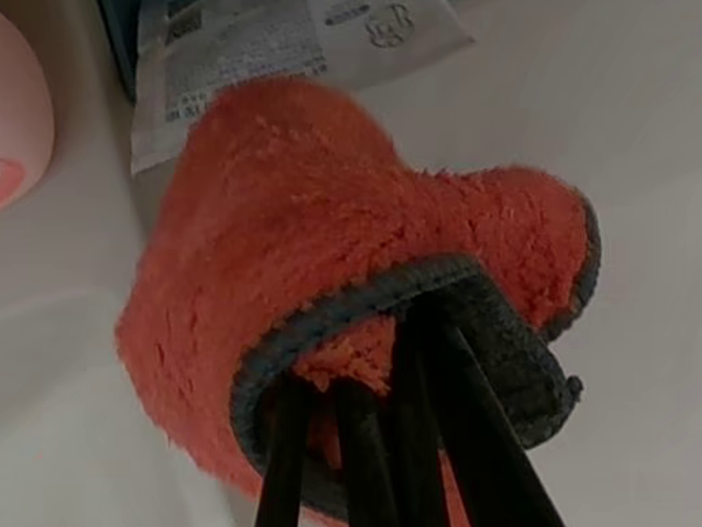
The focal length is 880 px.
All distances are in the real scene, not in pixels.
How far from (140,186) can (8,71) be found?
0.064 m

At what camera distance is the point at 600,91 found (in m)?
0.327

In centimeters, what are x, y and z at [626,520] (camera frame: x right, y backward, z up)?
(9.8, -31.5, -9.2)

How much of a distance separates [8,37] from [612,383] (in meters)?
0.227

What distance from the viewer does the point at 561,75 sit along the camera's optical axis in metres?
0.330

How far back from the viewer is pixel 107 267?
0.285 m

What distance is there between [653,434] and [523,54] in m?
0.145

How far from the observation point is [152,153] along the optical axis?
253mm

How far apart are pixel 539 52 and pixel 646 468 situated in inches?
6.08

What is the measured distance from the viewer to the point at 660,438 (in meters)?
0.315

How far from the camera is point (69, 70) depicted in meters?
0.298

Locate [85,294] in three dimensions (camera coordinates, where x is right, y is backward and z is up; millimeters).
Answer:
(-87, -285, -10)

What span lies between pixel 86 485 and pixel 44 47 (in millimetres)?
171

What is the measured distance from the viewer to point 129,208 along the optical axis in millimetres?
290

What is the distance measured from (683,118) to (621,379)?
94mm

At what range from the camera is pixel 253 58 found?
275mm

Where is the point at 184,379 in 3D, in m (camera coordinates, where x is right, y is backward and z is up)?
(-0.026, -0.136, -0.018)

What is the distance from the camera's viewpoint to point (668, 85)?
0.324 m
